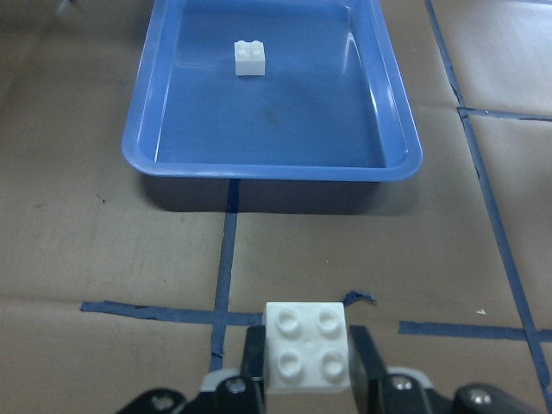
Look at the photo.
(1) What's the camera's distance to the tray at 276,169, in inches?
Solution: 13.2 in
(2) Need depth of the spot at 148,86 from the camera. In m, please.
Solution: 0.388 m
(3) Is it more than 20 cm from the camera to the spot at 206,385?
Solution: no
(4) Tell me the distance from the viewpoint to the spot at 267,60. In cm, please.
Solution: 46.2 cm
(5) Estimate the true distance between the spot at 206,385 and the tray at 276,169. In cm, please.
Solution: 23.5 cm
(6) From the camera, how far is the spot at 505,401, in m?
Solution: 0.103 m
